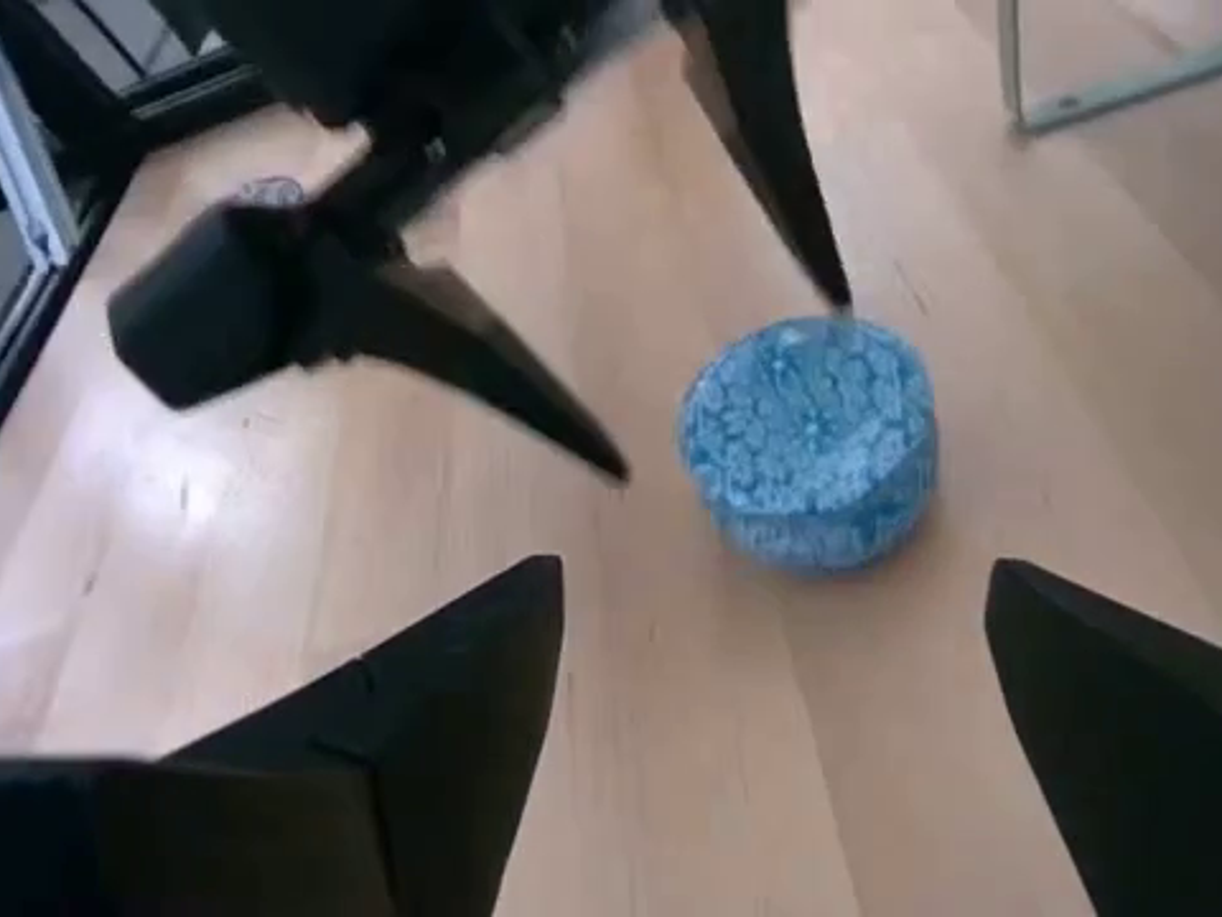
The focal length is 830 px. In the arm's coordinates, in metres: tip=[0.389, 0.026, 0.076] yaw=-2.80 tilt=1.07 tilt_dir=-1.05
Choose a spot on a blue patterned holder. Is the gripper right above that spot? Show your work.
Blue patterned holder: at (808, 408)
Where the gripper would land: (883, 792)
Offset right in the image ~ -0.003 m
Offset up in the image ~ 0.078 m
Image right, in the arm's axes = (cos(yaw), sin(yaw)) = (cos(-2.80), sin(-2.80)) = (-0.942, -0.335)
Image up, in the arm's axes = (-sin(yaw), cos(yaw)) = (0.335, -0.942)
Move = offset right * image right + offset up * image up = -0.003 * (-0.942, -0.335) + 0.078 * (0.335, -0.942) = (0.029, -0.072) m
New position = tip + move = (0.389, 0.026) + (0.029, -0.072) = (0.418, -0.046) m
Distance to move = sqrt(0.029**2 + (-0.072)**2) = 0.078 m
Lined up (within 0.02 m)? 0.078 >= 0.02, so no
